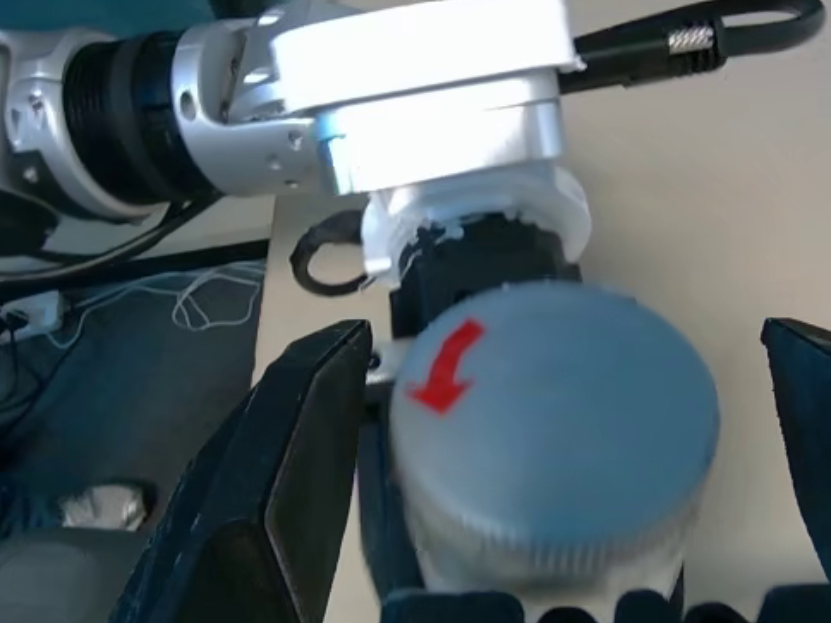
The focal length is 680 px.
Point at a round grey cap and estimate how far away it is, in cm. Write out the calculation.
Position in the image: (553, 405)
Edges: (392, 441), (717, 412)
Size in pixels = √((717 - 392)² + (441 - 412)²) = 326 px
Actual size ≈ 5.0 cm
Depth = focal length × actual size / size in pixels = 680 × 5.0 / 326 = 10.4 cm
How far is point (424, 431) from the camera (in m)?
0.103
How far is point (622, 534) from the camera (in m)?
0.088
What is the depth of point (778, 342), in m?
0.117
